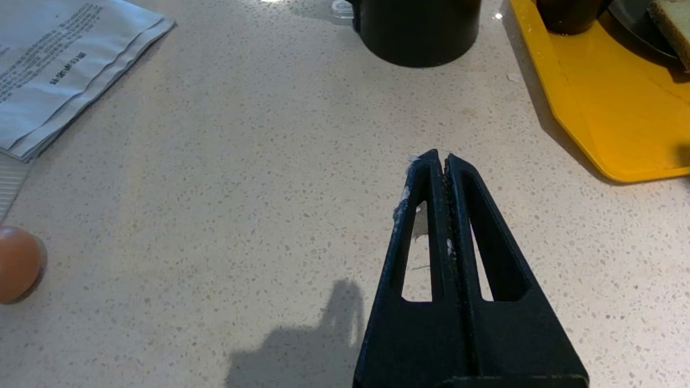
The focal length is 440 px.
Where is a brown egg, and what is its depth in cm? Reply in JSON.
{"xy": [3, 263], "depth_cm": 32.4}
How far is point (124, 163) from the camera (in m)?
0.401
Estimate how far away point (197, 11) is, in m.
0.501
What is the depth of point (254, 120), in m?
0.425
